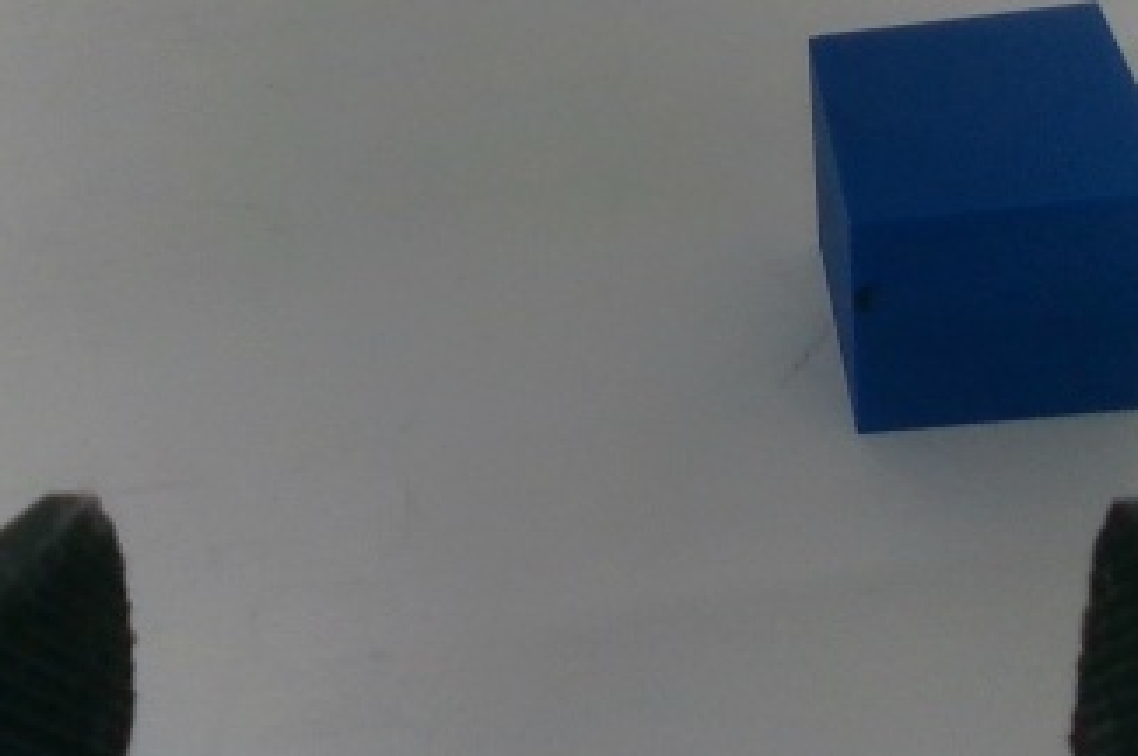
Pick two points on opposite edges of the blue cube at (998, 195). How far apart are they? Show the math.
Actual size ≈ 6.9 cm
Edges: (981, 17), (1021, 418)
Apparent size = √((1021 − 981)² + (418 − 17)²) = 403 px
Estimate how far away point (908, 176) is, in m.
0.250
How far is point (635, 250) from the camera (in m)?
0.323
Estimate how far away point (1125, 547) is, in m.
0.110
